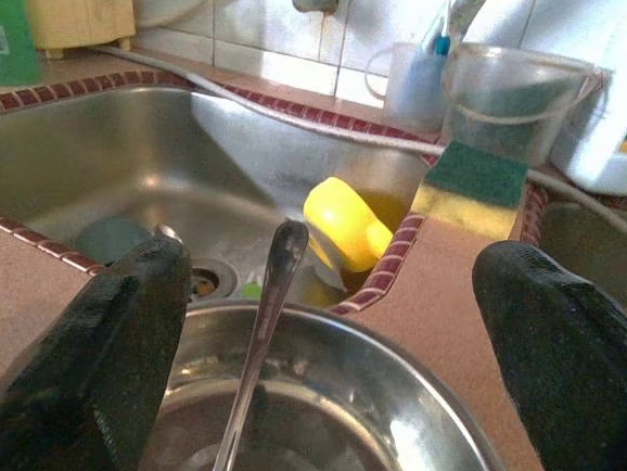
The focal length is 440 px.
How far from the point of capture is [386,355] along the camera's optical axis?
0.510 ft

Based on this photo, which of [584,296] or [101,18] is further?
[101,18]

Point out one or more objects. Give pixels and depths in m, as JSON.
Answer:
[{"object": "long metal spoon", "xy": [254, 360], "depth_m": 0.159}, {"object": "round stainless-steel bowl", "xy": [314, 414], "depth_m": 0.164}]

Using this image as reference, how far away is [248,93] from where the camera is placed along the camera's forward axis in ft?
1.719

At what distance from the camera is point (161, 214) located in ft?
1.844

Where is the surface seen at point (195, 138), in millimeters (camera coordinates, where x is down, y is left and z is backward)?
(-125, 152, -559)

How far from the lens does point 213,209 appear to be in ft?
1.867

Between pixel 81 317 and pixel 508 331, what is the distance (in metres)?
0.077

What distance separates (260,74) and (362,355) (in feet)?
1.648

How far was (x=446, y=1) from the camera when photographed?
388 mm

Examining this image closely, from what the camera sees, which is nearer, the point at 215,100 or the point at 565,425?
the point at 565,425

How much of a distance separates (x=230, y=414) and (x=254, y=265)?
346mm

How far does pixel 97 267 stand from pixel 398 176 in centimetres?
31.0

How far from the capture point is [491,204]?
0.962 feet

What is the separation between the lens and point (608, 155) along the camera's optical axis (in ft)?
1.203

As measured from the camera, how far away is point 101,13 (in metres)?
0.542

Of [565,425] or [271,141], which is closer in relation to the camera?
[565,425]

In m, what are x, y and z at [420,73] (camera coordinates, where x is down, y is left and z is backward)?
(-0.160, -0.105, -0.435)
